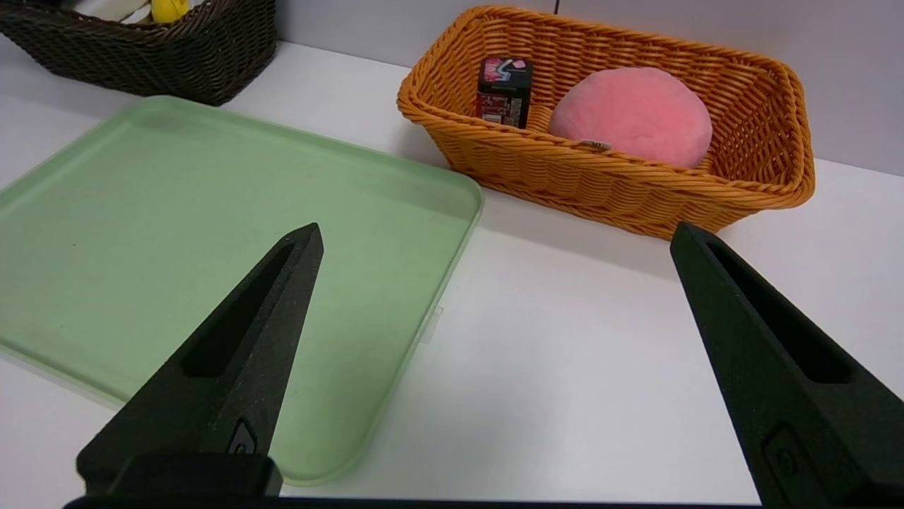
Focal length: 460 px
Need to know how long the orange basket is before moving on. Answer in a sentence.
It measures roughly 289 mm.

